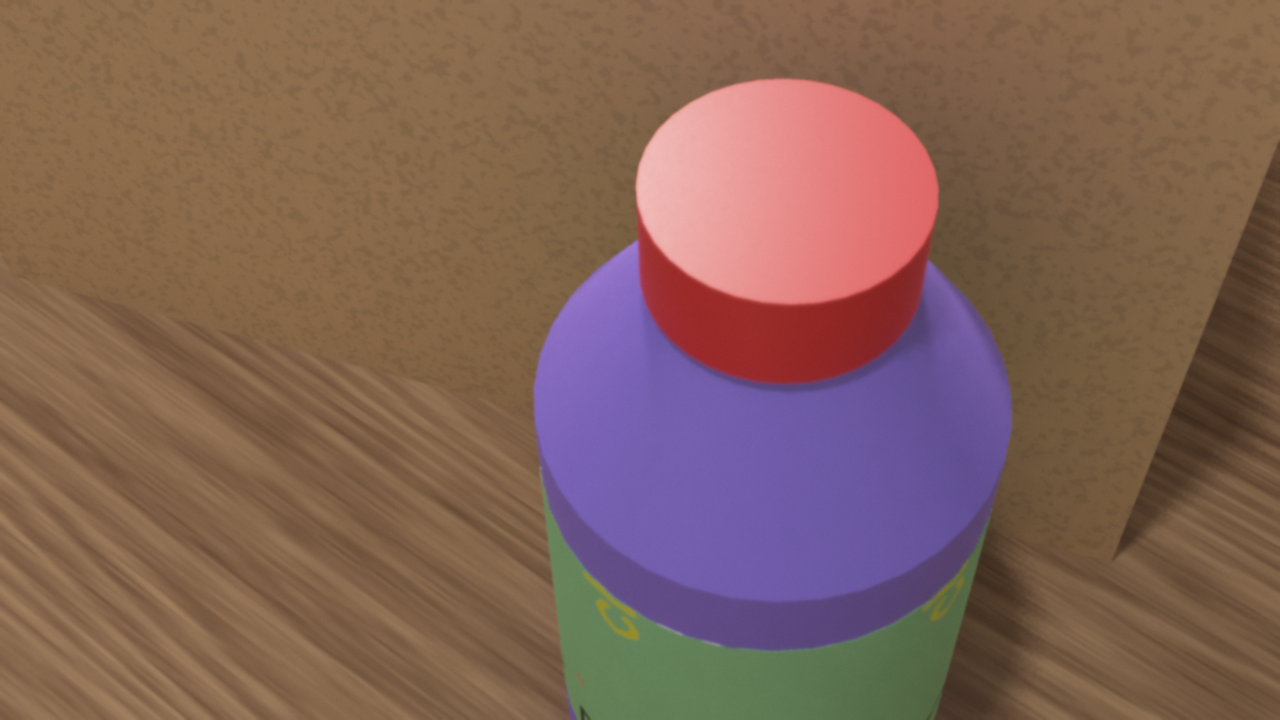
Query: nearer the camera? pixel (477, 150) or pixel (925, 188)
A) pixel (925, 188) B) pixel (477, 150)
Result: A
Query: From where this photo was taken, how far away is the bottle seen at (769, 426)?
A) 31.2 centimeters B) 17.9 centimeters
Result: B
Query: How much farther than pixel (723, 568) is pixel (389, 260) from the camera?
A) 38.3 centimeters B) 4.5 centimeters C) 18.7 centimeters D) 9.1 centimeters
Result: D
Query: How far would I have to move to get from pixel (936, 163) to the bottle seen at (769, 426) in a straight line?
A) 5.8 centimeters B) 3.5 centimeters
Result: A
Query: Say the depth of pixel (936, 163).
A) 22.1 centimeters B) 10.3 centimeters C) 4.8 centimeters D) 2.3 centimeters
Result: A
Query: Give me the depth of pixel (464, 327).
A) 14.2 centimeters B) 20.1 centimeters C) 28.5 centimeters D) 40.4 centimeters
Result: C
